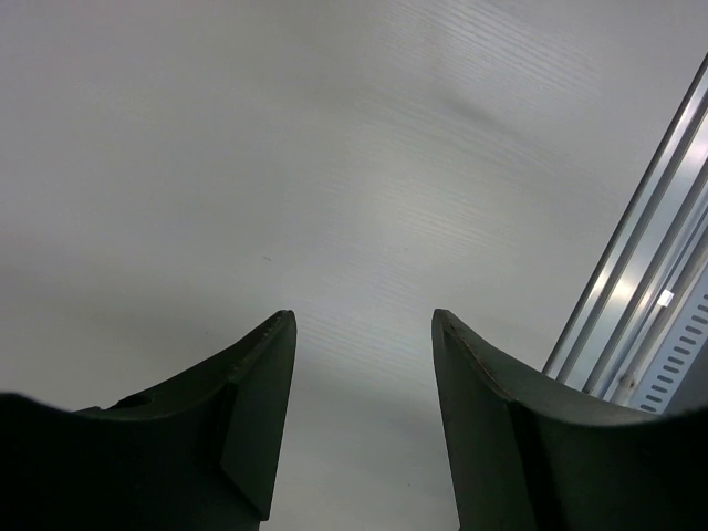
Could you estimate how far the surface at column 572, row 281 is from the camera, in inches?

15.1 inches or so.

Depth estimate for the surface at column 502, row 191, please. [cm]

It's about 36.1 centimeters away.

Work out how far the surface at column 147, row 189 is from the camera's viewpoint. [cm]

Its depth is about 34.3 centimeters.

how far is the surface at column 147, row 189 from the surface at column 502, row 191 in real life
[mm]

They're about 290 millimeters apart.

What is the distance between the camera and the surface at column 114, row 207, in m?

Approximately 0.345 meters.

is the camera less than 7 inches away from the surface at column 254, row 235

Nope.

